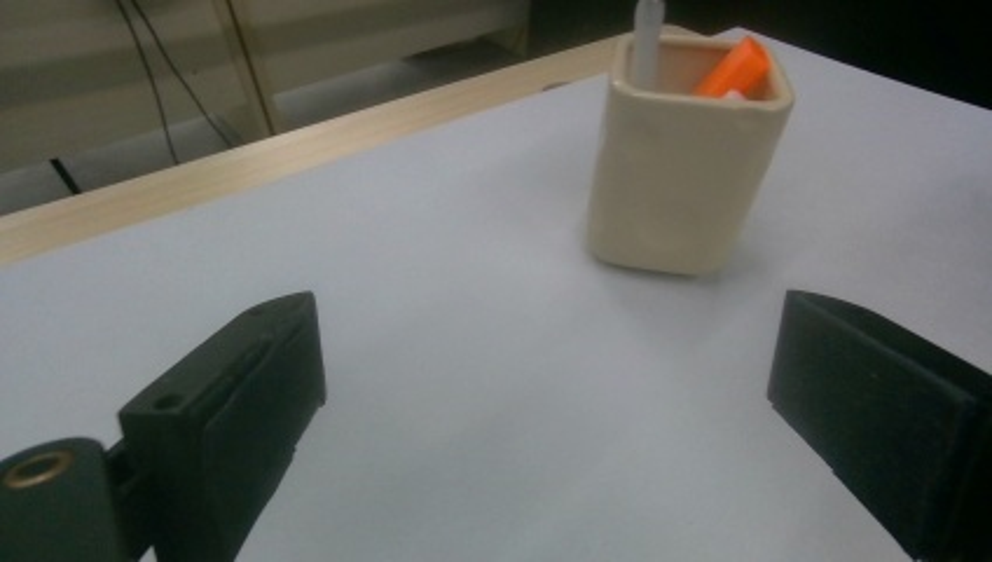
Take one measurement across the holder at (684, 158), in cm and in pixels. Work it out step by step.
True span ~ 12.9 cm
Opposite edges: (635, 269), (719, 40)
Apparent span = sqrt((719 - 635)**2 + (269 - 40)**2) = 244 px
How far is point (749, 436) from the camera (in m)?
0.225
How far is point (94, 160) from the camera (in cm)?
152.1
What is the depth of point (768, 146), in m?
0.228
